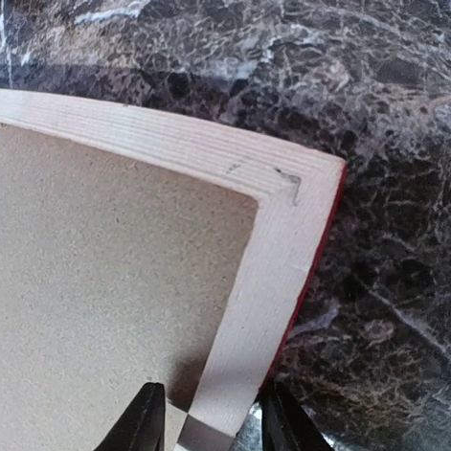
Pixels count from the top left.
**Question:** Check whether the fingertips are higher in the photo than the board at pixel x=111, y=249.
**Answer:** no

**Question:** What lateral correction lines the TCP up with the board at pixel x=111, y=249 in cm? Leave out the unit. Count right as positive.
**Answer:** -3.6

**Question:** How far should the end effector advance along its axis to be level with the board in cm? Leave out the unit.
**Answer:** 3.4

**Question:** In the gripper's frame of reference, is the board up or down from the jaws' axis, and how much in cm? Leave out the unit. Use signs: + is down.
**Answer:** -3.4

